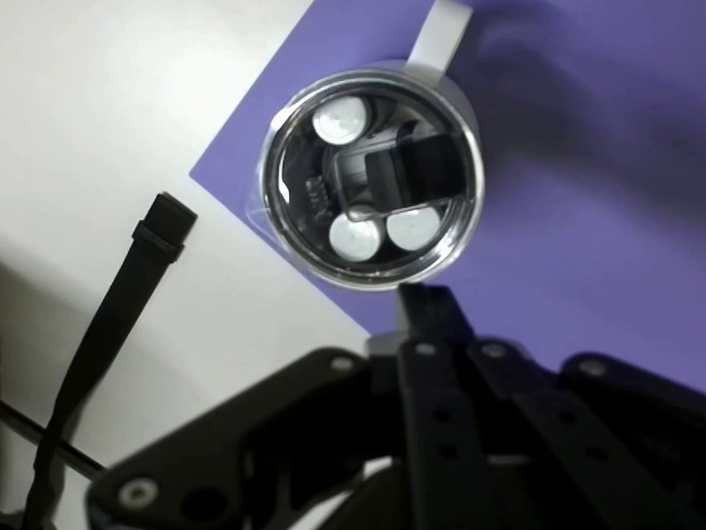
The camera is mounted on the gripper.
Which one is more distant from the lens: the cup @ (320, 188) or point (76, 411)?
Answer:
Point (76, 411).
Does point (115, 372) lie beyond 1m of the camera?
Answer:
No.
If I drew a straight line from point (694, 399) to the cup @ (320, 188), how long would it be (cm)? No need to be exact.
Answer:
Approximately 15cm.
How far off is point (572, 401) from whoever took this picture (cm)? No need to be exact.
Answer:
Approximately 10cm.
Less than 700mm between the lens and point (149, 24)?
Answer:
Yes.
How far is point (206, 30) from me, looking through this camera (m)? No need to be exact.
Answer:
Approximately 0.32m.
